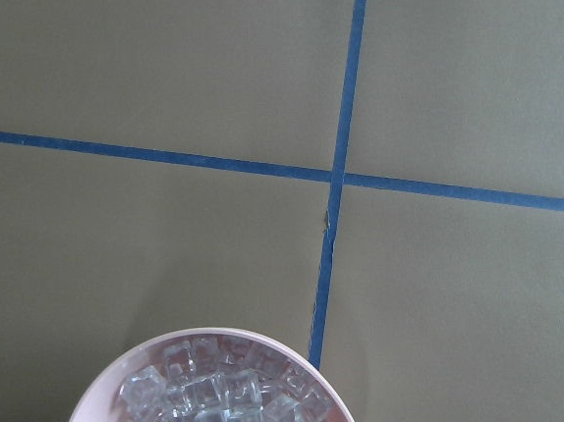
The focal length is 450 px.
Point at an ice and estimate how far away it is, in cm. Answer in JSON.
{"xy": [178, 358], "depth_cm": 33.3}
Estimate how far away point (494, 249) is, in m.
0.372
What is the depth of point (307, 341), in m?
0.378
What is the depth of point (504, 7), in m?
0.390
